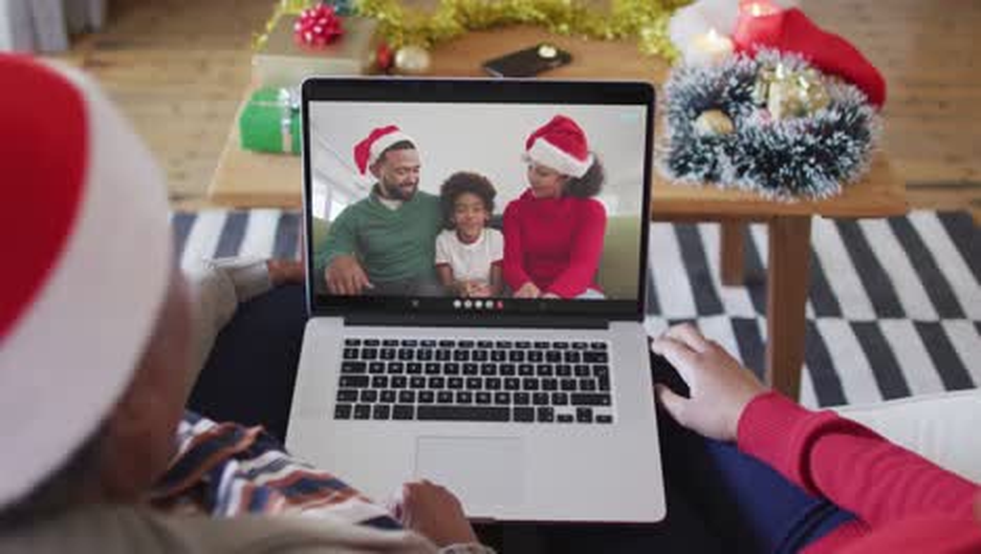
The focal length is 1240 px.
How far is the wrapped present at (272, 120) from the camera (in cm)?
154.9
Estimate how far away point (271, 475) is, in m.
0.944
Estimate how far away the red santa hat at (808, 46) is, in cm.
163.9
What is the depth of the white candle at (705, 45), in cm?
165.3
